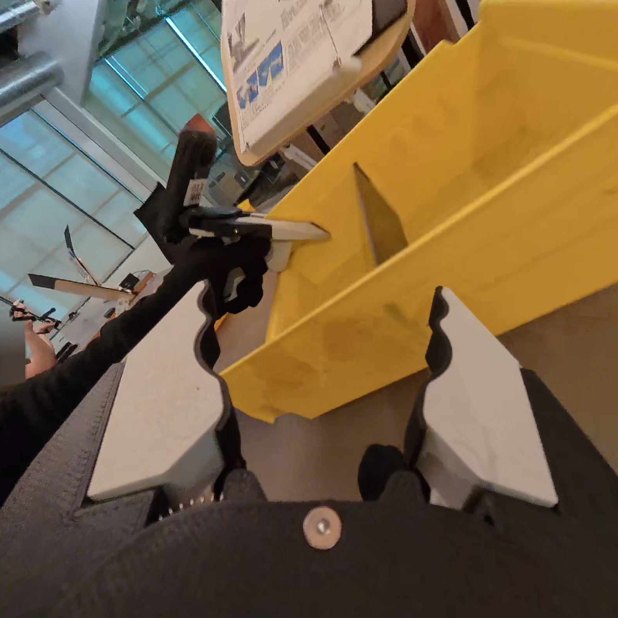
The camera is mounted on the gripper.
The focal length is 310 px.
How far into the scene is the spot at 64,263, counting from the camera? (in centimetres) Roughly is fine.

approx. 457 cm

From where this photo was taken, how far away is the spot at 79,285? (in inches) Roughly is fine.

approx. 48 in

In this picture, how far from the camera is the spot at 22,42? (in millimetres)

approx. 3888 mm

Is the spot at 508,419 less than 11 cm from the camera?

yes

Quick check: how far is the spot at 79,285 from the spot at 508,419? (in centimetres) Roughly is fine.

approx. 147 cm

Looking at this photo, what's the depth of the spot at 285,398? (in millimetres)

approx. 232 mm

